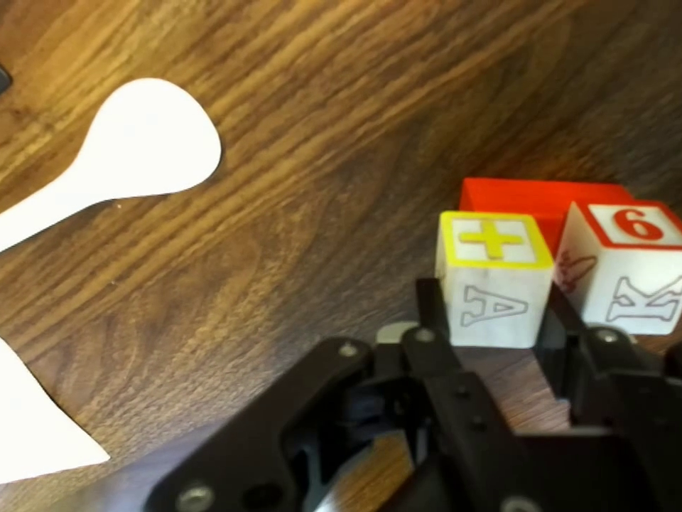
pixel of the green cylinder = not in frame
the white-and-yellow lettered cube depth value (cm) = 14.1
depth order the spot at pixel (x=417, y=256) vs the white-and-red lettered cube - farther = spot at pixel (x=417, y=256)
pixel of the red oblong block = (x=543, y=198)
